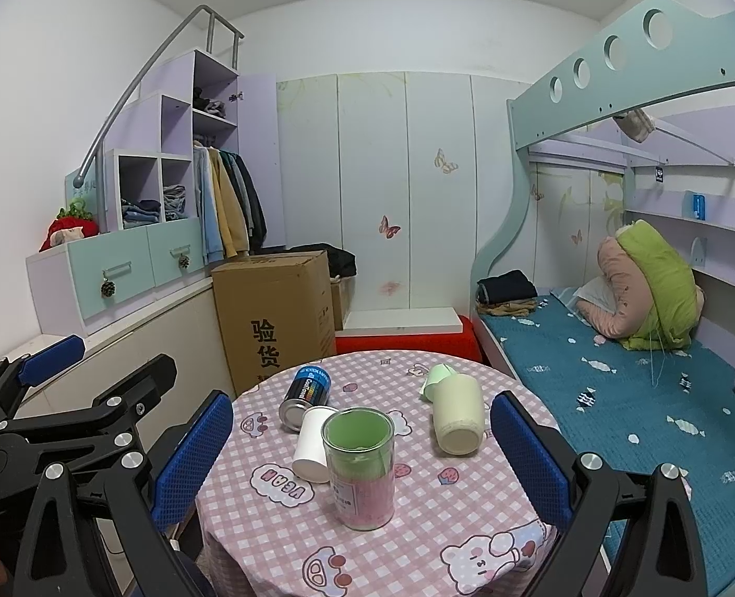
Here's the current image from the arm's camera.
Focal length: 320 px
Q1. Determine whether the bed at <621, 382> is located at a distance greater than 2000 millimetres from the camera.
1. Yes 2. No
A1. 2

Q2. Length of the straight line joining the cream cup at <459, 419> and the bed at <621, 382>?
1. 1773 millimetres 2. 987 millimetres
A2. 2

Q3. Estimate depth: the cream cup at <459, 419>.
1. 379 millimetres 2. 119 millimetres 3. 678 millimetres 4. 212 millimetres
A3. 1

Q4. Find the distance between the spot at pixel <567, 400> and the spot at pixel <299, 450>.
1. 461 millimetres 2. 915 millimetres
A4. 2

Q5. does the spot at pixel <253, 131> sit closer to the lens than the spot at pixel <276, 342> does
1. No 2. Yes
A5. 1

